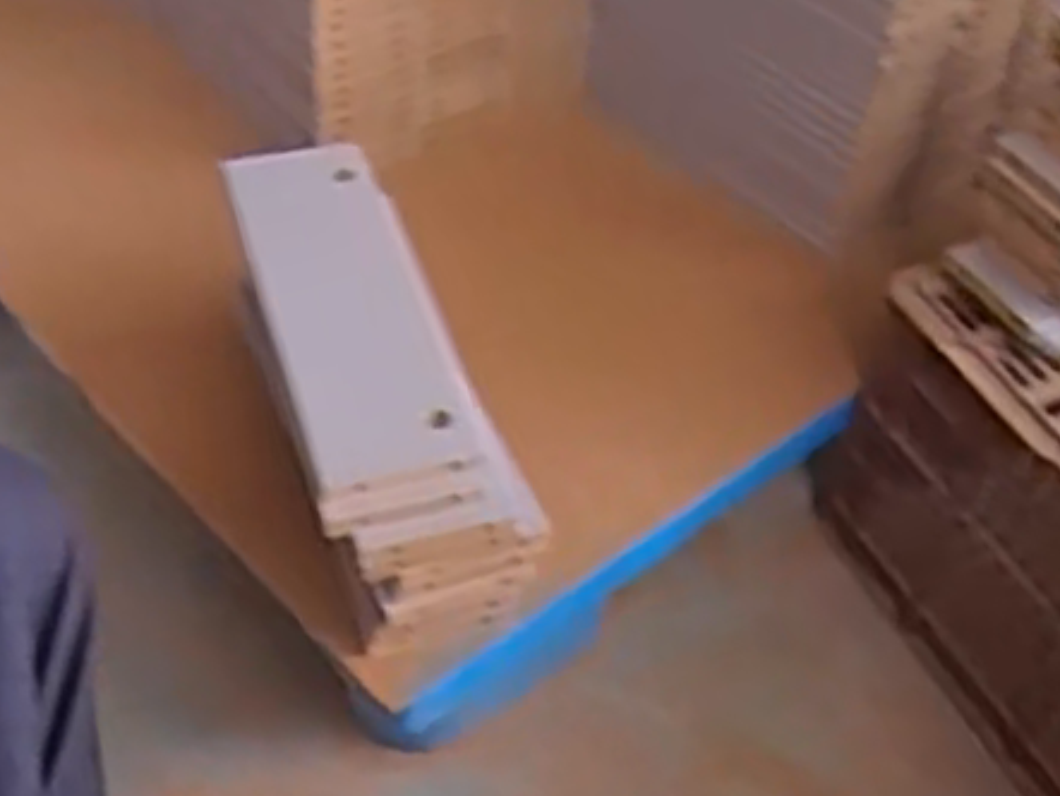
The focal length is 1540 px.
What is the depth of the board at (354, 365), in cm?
84.2
